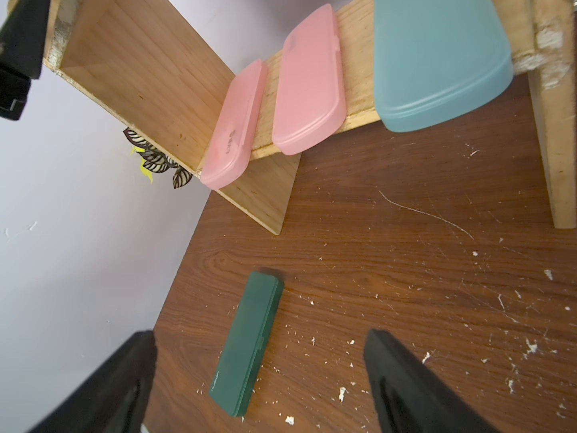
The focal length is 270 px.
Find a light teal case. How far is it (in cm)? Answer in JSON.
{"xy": [443, 68], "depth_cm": 16.5}
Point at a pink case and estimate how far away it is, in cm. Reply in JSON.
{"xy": [227, 158], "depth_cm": 32.2}
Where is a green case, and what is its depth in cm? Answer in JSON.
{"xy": [235, 377], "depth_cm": 41.8}
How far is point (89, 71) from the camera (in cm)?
34.4
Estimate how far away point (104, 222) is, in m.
0.698
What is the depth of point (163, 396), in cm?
55.1
